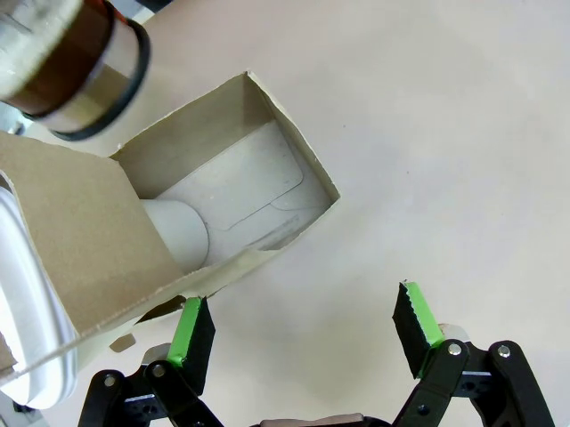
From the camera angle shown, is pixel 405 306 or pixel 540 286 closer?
pixel 405 306

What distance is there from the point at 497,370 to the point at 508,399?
11 mm

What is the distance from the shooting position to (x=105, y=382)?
0.083m

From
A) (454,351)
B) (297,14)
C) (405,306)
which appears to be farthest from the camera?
(297,14)

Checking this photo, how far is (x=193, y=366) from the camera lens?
0.101 m

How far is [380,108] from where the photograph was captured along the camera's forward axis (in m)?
0.239

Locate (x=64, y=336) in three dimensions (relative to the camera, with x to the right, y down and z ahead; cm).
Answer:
(-7.4, 4.0, 8.6)

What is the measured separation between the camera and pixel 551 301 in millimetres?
208

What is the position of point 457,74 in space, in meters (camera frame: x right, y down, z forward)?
(0.148, -0.124, 0.230)

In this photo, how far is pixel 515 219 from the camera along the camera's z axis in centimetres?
21.8

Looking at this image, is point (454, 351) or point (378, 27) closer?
point (454, 351)

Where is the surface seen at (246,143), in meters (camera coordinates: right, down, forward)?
(-0.031, -0.060, 0.253)

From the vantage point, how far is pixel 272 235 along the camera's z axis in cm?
24.6

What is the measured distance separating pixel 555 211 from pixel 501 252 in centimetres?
7.1

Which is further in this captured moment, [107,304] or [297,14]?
[297,14]

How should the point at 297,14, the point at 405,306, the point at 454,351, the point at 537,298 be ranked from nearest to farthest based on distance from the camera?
the point at 454,351, the point at 405,306, the point at 537,298, the point at 297,14

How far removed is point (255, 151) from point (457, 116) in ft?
0.553

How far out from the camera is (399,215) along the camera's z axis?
0.233m

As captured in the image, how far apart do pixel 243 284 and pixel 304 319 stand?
2.15 inches

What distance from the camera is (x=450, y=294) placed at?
22.4cm

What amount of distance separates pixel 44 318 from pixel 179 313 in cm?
18.0

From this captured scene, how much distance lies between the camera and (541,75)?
217 millimetres

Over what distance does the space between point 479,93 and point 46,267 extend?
306 mm
